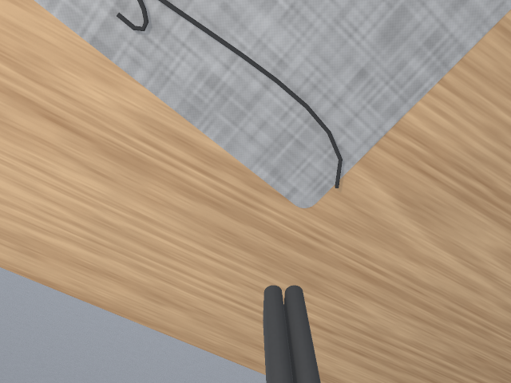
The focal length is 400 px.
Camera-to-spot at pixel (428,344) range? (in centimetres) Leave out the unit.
39.7
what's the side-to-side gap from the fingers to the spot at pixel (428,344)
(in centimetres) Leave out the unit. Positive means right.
+16.9
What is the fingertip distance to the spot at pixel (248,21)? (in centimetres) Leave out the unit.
22.3
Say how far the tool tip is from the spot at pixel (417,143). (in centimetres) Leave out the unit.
25.0
